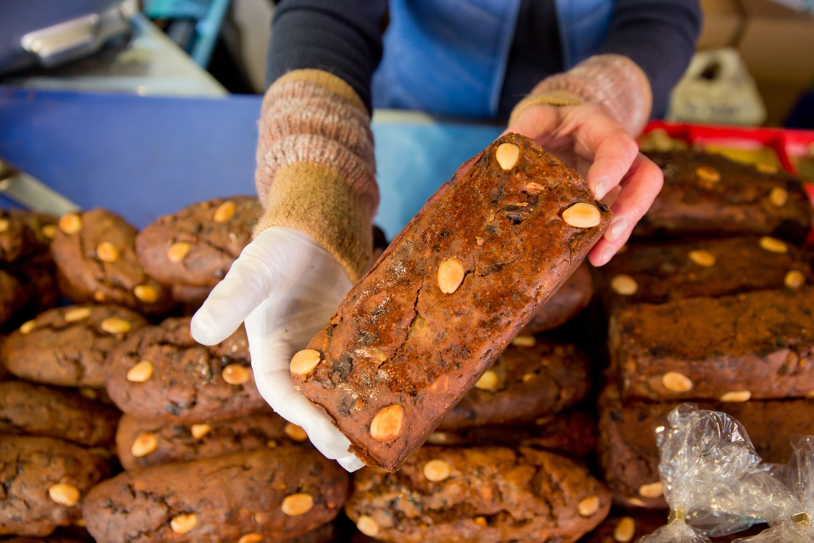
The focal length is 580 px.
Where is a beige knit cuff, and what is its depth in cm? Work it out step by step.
Position in the image: (606, 88)
Opposite edges: (543, 80), (652, 98)
Span in pixels = √((652 − 543)² + (98 − 80)²) = 110 px
Actual span ≈ 8.4 cm
Depth = focal length × actual span ÷ span in pixels = 580 × 8.4 ÷ 110 = 44.3 cm
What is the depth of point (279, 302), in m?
0.34
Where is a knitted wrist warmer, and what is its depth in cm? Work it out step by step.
Position in the image: (318, 165)
Opposite edges: (295, 71), (352, 279)
Span in pixels = √((352 − 295)² + (279 − 71)²) = 216 px
Actual span ≈ 14.5 cm
Depth = focal length × actual span ÷ span in pixels = 580 × 14.5 ÷ 216 = 38.9 cm
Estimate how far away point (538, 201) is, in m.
0.30
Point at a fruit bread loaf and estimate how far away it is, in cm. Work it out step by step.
Position in the image: (448, 298)
Opposite edges: (338, 425), (563, 164)
Span in pixels = √((563 − 338)² + (425 − 164)²) = 345 px
Actual span ≈ 17.9 cm
Depth = focal length × actual span ÷ span in pixels = 580 × 17.9 ÷ 345 = 30.1 cm
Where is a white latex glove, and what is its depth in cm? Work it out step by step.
Position in the image: (281, 322)
Opposite edges: (262, 234), (326, 456)
Span in pixels = √((326 − 262)² + (456 − 234)²) = 231 px
Actual span ≈ 13.0 cm
Depth = focal length × actual span ÷ span in pixels = 580 × 13.0 ÷ 231 = 32.6 cm
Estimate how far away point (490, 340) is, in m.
0.30
